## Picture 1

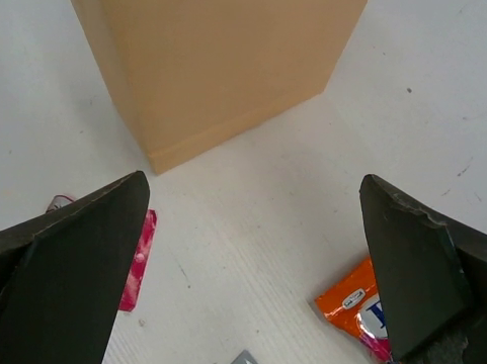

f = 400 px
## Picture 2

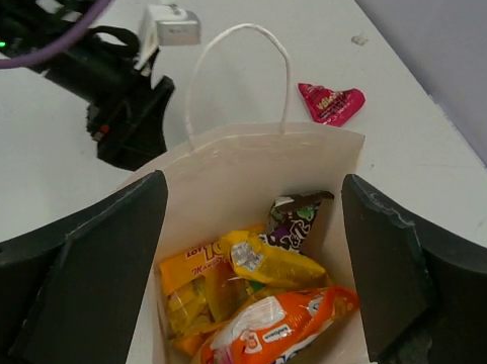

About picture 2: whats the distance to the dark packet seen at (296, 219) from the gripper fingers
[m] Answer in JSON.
{"result_m": 0.279}
